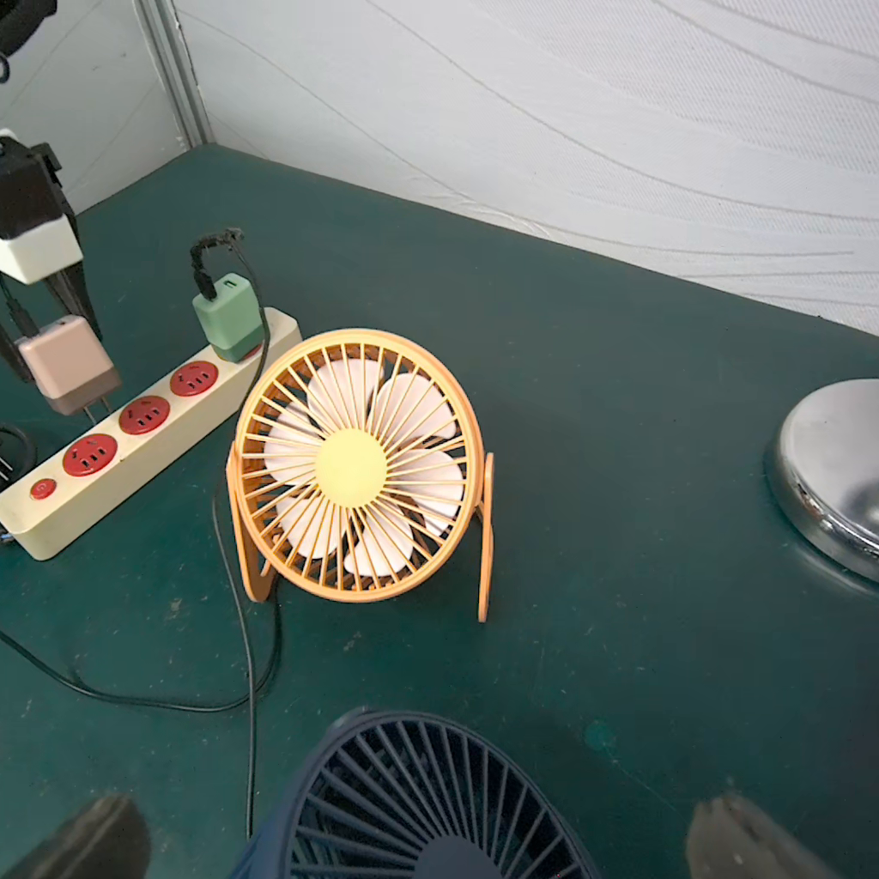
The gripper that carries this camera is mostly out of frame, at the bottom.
Input: What is the current distance between the fingertips and the cream power strip? [inches]
Output: 15.0 inches
Input: What is the green adapter's position relative to the fingertips, in the tool frame? [inches]
Output: Left 5.2 inches; up 0.4 inches; forward 15.2 inches
